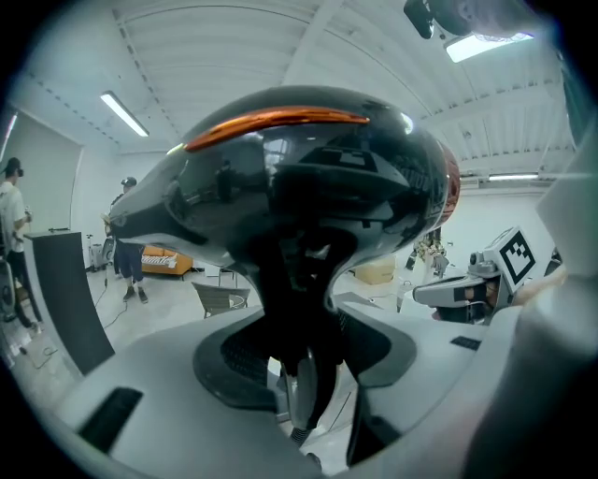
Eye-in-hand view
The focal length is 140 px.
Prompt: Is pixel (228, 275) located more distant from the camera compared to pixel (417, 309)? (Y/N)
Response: Y

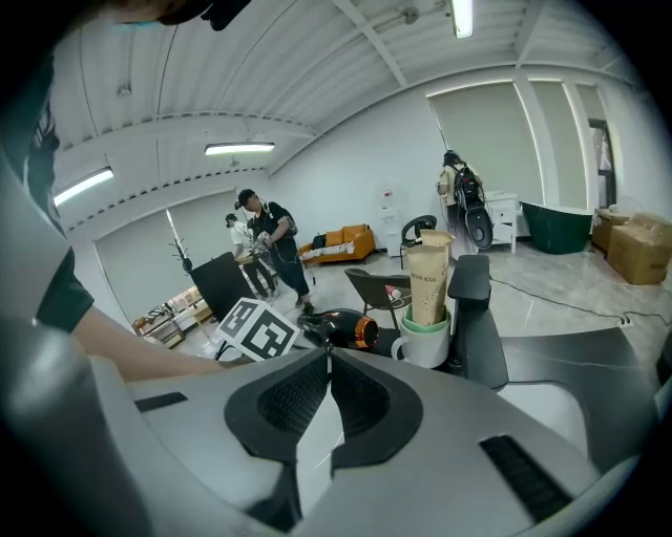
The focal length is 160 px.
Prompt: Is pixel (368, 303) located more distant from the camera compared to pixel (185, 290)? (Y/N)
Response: N

